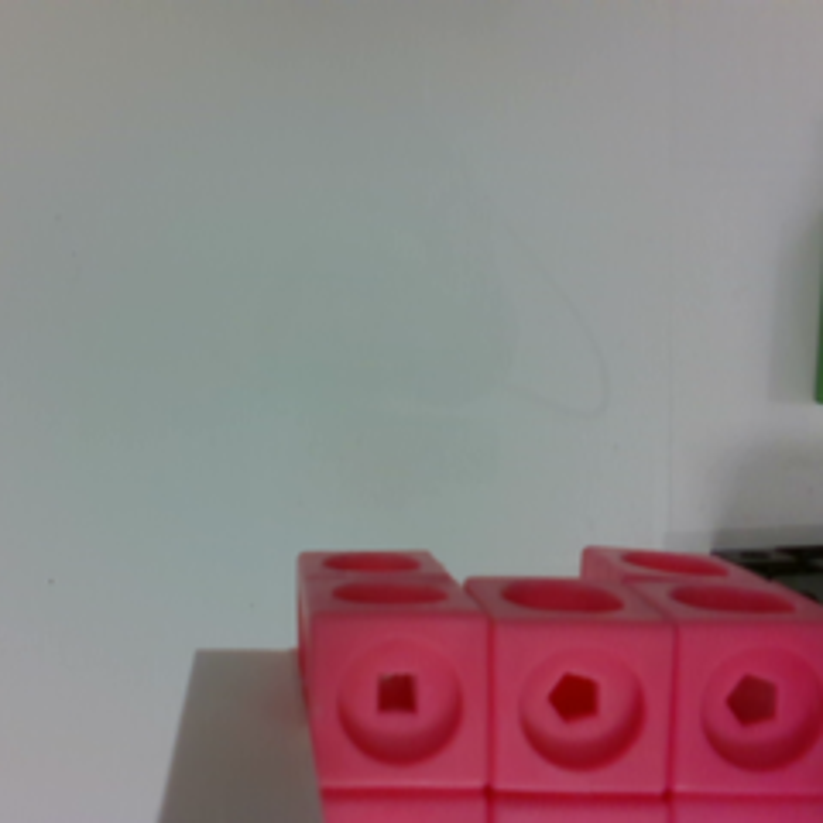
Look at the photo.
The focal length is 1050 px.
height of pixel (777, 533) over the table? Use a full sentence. Relative to the table, the height of pixel (777, 533) is 0.0 centimetres.
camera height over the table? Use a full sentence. The lens's height over the table is 31.4 centimetres.
